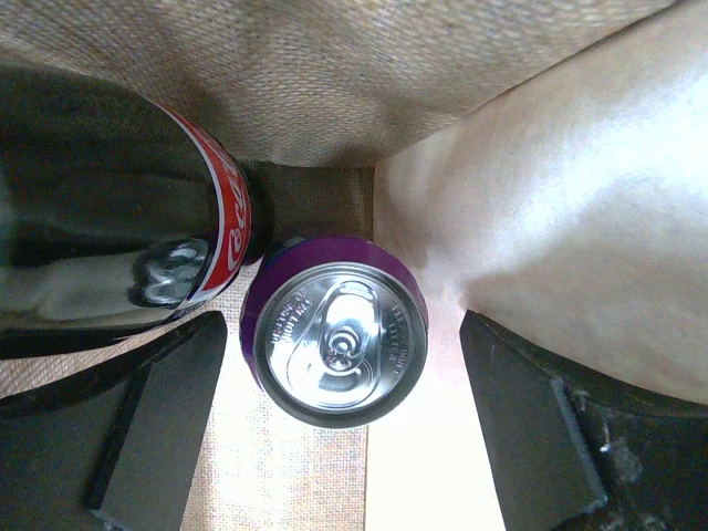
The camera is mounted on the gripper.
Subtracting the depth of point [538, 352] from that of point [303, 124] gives 38 mm.
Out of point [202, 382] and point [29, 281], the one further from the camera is point [202, 382].
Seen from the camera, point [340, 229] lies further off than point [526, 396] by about 122 mm.
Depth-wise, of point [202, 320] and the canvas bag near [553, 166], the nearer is the canvas bag near [553, 166].
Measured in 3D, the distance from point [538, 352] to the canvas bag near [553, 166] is 43 mm.
